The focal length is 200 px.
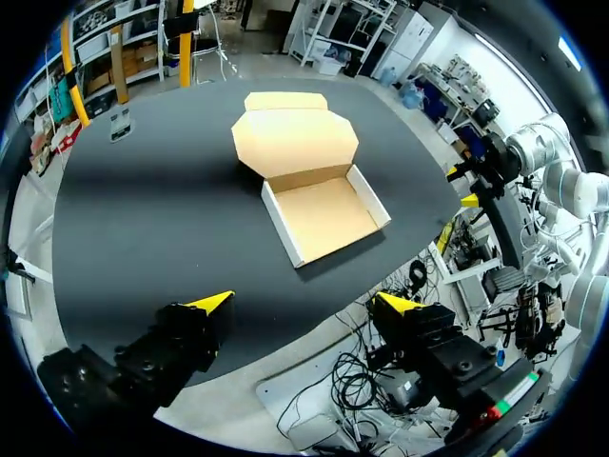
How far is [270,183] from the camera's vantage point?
12.85 inches

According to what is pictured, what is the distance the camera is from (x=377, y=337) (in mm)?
942

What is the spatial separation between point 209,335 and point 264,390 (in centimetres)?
94.9

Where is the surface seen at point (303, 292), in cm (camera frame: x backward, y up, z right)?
(-29.3, -10.5, -0.5)

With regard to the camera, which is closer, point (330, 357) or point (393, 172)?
point (393, 172)

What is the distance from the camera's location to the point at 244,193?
333mm

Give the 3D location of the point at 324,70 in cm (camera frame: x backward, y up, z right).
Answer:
(-241.9, 233.0, 28.8)

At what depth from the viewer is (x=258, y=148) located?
30.4cm

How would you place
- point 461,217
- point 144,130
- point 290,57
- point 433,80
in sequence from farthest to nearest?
point 433,80 > point 290,57 > point 461,217 > point 144,130

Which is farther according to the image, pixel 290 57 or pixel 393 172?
pixel 290 57

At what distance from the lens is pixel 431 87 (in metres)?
2.919

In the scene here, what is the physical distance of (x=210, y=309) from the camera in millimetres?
81

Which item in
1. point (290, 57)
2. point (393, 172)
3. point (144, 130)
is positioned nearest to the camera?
point (144, 130)

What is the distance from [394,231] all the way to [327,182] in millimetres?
178

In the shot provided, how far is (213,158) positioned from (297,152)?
16.3 cm

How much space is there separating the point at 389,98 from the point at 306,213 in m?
3.660

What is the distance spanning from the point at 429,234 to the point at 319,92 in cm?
56.4

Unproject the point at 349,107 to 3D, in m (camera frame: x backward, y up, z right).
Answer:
(-0.597, 0.399, 0.149)

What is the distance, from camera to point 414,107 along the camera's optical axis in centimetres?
293.8

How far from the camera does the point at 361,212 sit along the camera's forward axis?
0.390m

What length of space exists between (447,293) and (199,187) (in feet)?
6.336

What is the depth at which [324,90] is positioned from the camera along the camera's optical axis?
0.604m

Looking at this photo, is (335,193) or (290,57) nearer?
(335,193)
